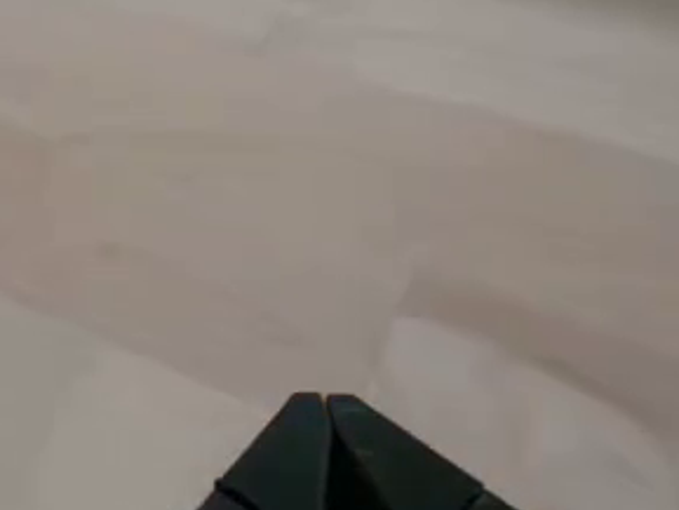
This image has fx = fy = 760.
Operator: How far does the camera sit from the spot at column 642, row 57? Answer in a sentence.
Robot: It's roughly 20.0 cm from the lens.
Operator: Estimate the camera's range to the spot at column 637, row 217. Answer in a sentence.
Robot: The spot at column 637, row 217 sits about 18.0 cm away.
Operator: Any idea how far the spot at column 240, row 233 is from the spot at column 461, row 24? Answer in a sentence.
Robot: It comes to 8.3 cm.
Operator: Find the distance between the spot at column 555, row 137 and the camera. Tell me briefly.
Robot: 19.2 cm from the camera.
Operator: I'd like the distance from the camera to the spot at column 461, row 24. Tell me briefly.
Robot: Close to 21.2 cm.
